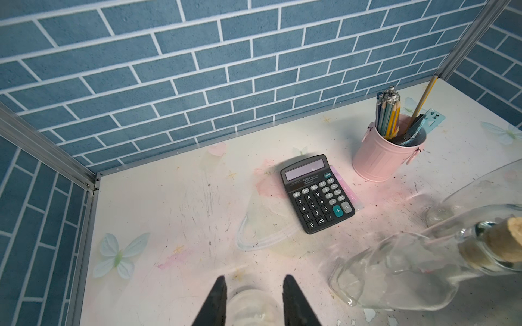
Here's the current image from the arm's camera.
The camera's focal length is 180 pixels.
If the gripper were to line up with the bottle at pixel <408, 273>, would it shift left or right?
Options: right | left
right
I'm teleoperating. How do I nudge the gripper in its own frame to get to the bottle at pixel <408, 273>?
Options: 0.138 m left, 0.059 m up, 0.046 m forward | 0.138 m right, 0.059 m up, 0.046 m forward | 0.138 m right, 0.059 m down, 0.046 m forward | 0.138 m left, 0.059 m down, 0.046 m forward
0.138 m right, 0.059 m down, 0.046 m forward
